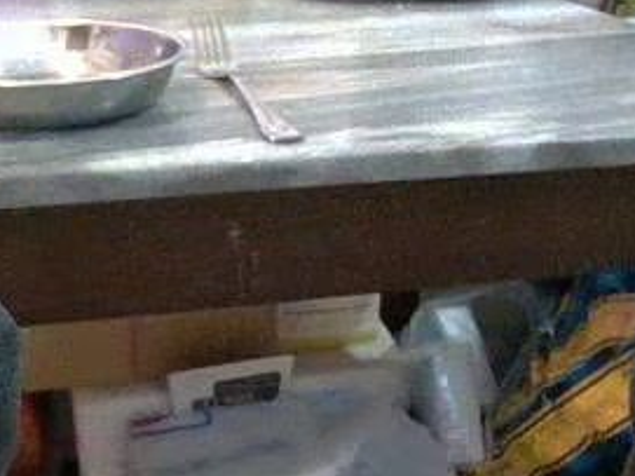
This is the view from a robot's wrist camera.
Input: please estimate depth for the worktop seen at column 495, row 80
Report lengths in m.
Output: 0.574
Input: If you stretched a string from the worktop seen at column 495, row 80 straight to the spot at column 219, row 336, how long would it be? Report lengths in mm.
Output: 475
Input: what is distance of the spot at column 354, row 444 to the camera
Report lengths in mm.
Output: 890
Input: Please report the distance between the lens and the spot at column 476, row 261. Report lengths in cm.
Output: 50.7
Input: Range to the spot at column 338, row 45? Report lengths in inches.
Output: 25.7
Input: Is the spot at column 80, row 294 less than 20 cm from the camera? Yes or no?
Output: No.
